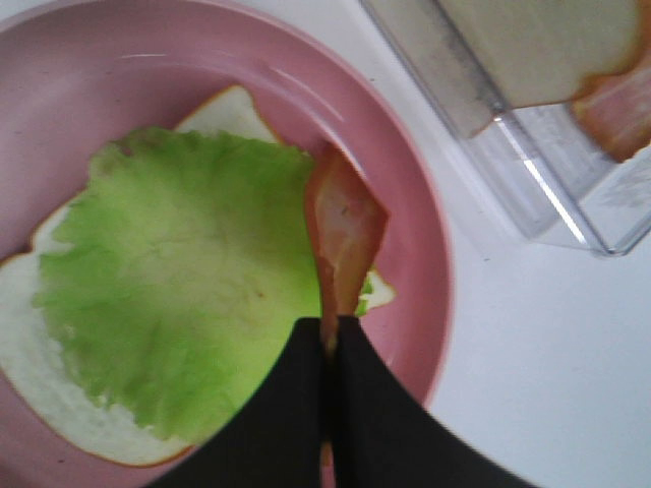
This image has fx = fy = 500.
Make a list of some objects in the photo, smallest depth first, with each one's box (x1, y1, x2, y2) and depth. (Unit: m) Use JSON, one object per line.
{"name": "white bread slice", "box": [440, 0, 642, 107], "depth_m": 0.166}
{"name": "white bread slice", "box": [0, 85, 279, 466], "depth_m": 0.172}
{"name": "green lettuce leaf", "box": [34, 128, 320, 442], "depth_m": 0.185}
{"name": "pink plate", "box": [0, 0, 451, 488], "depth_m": 0.192}
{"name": "clear plastic container", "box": [360, 0, 651, 256], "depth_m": 0.204}

